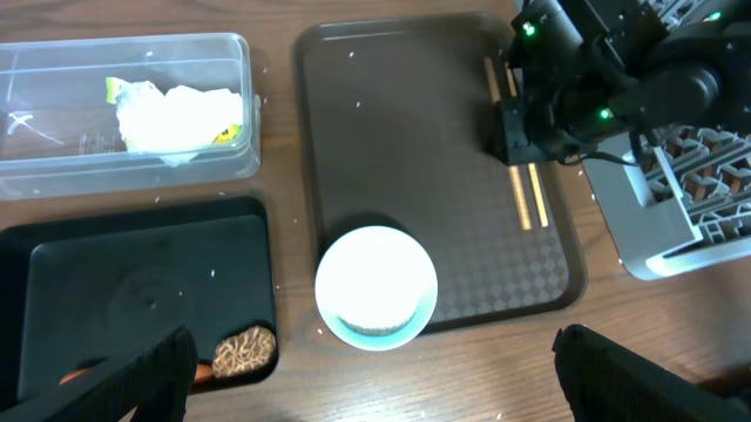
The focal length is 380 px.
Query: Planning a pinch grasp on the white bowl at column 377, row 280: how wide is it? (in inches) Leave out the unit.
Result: 4.7
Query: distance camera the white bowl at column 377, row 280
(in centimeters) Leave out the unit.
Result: 41.1
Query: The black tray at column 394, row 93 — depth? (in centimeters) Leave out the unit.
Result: 49.4
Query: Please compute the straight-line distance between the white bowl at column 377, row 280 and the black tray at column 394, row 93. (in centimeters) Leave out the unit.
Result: 24.4
